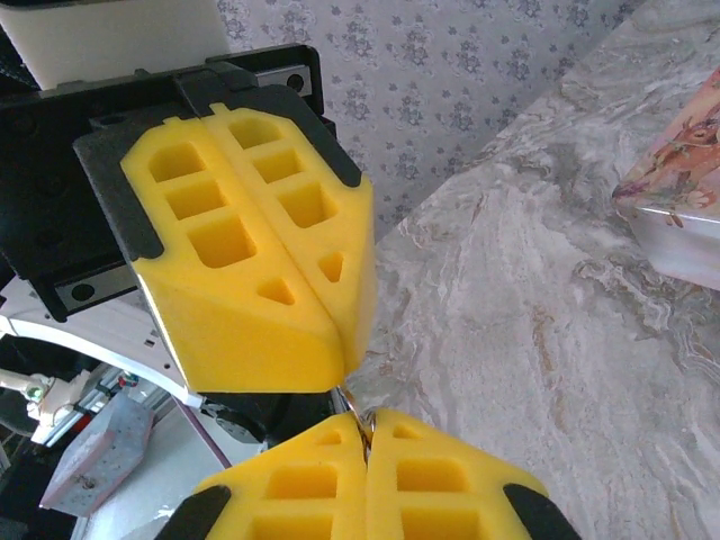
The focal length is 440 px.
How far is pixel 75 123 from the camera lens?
10.3 cm

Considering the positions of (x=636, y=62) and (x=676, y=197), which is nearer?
(x=676, y=197)

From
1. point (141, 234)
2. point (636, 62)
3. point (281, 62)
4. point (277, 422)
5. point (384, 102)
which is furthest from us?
point (384, 102)

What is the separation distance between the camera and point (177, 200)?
8.6 cm

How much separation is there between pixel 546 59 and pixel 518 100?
73 millimetres

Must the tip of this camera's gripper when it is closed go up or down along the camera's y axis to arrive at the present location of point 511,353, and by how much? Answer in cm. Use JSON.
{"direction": "down", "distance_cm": 4.0}

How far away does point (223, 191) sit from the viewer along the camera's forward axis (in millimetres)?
87

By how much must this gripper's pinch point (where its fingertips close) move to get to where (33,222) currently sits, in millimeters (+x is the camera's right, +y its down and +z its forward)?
(-84, -48, 17)

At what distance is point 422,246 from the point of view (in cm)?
60.0

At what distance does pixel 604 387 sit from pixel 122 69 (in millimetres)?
351

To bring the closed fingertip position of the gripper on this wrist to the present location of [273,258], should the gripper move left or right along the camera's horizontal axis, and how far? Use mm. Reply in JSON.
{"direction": "left", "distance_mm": 17}

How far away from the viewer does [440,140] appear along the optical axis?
0.708 m

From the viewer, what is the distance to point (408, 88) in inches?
25.96

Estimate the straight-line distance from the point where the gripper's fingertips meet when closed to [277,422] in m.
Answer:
0.380

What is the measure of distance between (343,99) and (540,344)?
1.474 feet

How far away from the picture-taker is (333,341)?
75 mm

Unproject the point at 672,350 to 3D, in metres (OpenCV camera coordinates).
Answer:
(0.221, 0.057, 0.310)

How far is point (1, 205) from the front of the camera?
104 mm

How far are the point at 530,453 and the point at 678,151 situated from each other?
0.797ft

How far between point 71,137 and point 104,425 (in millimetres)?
814

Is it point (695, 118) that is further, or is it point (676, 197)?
point (695, 118)

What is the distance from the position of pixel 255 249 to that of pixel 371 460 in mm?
42

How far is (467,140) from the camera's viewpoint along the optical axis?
0.719 meters

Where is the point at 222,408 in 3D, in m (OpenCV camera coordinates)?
(-0.131, 0.130, 0.411)

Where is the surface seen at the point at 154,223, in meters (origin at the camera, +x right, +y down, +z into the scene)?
(-0.038, -0.009, 0.080)

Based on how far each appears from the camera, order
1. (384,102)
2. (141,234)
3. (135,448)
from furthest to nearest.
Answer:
(135,448) → (384,102) → (141,234)

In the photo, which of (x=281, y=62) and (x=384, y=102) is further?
(x=384, y=102)
